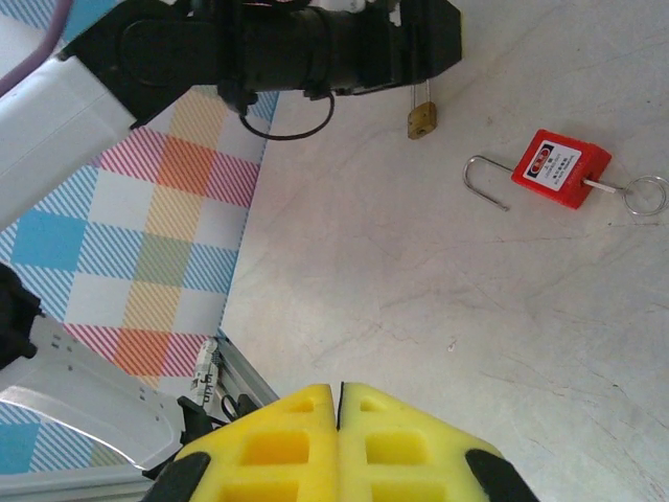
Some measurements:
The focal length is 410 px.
Prompt: Give the pixel coordinates of a small brass padlock.
Response: (422, 121)

Prompt: What is the distance between the red padlock at (559, 165) and pixel (471, 107), measured point to point?
Response: I get 12.3 centimeters.

